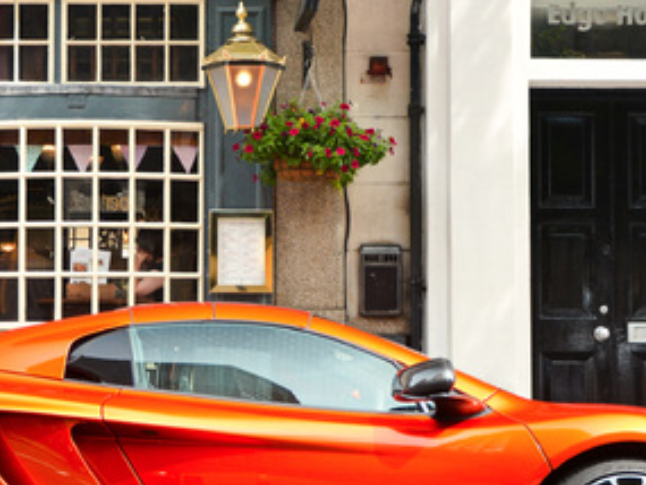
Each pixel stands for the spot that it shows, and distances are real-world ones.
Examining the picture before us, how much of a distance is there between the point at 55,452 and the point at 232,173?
226 inches

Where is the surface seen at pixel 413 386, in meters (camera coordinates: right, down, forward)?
(0.31, 0.50, 4.97)

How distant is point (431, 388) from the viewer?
16.2 feet

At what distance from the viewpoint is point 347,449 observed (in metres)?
5.05

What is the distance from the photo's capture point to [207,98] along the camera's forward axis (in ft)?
34.8

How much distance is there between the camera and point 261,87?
386 inches

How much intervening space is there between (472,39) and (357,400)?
5.82 meters

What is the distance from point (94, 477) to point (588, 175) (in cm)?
681

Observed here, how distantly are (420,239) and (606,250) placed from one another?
1.44 metres

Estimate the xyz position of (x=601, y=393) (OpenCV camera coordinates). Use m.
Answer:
(2.06, 1.12, 10.84)

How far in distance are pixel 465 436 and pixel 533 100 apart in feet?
20.5

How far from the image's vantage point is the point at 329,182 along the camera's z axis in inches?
413

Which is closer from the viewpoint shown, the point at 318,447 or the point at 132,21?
the point at 318,447

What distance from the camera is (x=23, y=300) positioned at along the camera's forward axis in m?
10.4

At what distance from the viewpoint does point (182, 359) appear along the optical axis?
17.2ft

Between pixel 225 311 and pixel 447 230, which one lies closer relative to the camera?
pixel 225 311

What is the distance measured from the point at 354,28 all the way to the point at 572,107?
177 centimetres

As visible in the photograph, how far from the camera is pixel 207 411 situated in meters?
5.08

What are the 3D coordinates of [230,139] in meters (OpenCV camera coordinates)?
(-0.69, -0.76, 10.53)

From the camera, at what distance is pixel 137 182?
34.6ft
